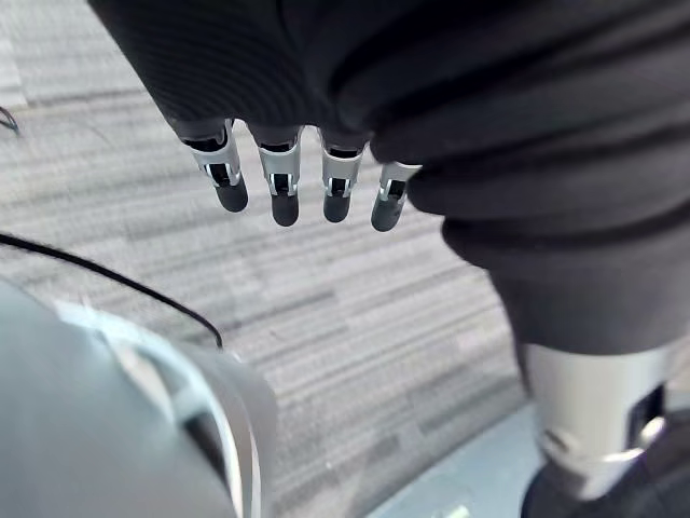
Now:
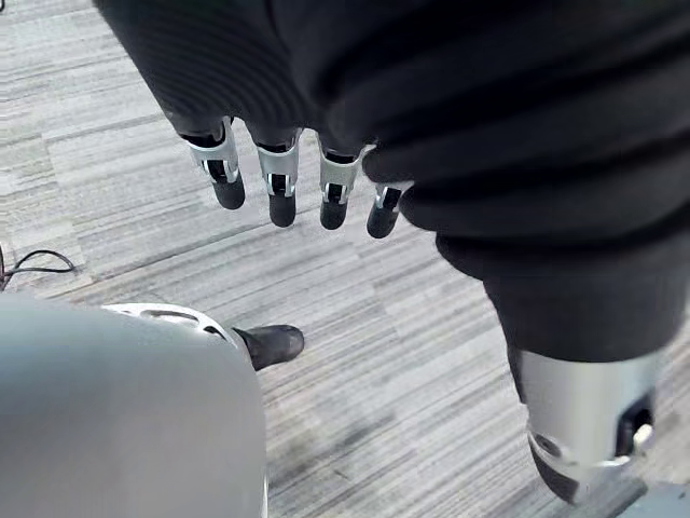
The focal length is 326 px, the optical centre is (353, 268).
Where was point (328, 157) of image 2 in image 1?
on the gripper
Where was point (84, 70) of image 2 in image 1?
out of view
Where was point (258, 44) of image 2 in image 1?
on the gripper
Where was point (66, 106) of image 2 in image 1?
out of view
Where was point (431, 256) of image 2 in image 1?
hidden
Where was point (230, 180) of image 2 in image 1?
on the gripper
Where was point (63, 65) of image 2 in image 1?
out of view
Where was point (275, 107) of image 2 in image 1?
on the gripper
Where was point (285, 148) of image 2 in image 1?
on the gripper
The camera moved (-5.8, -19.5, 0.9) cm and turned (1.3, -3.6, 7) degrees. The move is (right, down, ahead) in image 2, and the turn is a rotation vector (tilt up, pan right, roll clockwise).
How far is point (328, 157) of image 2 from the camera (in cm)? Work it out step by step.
In image 1: it moves with the camera, so can't triangulate
Depth ~ 14.5 cm
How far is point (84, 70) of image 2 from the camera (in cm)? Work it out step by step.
In image 1: out of view, so can't triangulate
Depth ~ 60.4 cm
